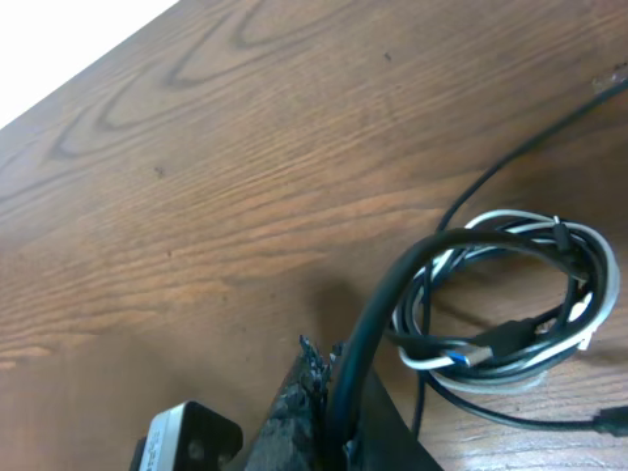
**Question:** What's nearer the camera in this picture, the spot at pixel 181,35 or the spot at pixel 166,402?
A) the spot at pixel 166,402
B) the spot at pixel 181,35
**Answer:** A

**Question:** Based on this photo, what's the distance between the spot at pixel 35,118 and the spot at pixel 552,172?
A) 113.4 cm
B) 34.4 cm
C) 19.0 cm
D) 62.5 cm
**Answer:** D

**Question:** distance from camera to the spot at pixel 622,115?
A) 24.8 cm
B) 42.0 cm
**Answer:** A

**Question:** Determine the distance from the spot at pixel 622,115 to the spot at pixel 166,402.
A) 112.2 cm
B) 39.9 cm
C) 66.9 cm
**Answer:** B

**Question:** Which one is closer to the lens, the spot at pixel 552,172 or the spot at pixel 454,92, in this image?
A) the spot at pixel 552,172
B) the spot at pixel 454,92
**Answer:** A

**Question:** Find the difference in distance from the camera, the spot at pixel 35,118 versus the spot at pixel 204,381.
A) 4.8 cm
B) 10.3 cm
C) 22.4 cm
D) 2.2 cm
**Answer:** C

